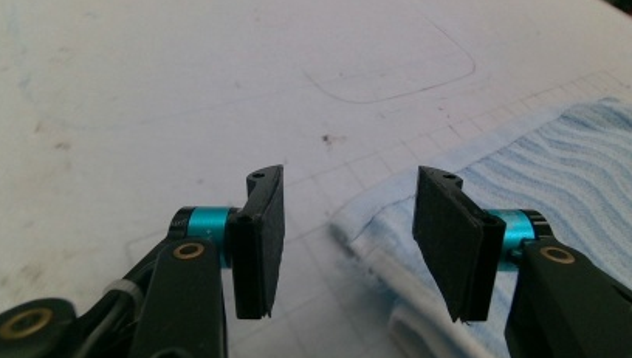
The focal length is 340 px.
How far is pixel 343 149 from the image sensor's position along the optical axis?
16.8 centimetres

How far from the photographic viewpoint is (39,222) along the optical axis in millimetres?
115

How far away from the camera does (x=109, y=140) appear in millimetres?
141

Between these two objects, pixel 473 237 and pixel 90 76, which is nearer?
pixel 473 237

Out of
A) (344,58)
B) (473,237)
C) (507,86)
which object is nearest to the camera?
(473,237)

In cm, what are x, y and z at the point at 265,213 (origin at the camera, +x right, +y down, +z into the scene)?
(-1.1, 0.8, 7.7)

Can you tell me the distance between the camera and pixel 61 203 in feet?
0.396

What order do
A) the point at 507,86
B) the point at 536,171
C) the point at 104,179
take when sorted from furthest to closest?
the point at 507,86, the point at 536,171, the point at 104,179

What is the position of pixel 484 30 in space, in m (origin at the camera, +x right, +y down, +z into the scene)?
(0.149, -0.132, 0.294)

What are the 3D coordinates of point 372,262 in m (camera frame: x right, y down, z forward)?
(0.022, 0.033, 0.133)

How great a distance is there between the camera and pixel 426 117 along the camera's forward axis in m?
0.200

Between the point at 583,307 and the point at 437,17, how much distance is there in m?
0.291

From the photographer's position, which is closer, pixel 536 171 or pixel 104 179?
pixel 104 179

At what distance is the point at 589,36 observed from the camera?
34.6cm

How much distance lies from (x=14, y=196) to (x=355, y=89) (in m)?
0.166

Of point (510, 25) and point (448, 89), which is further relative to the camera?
point (510, 25)

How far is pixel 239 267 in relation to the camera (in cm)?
7.4

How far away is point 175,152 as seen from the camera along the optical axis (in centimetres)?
14.5

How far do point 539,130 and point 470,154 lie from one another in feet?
0.223

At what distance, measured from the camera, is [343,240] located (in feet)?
0.451

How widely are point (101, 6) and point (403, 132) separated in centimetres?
19.1

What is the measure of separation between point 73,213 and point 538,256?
0.141 m

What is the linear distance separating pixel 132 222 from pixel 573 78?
33.7 centimetres
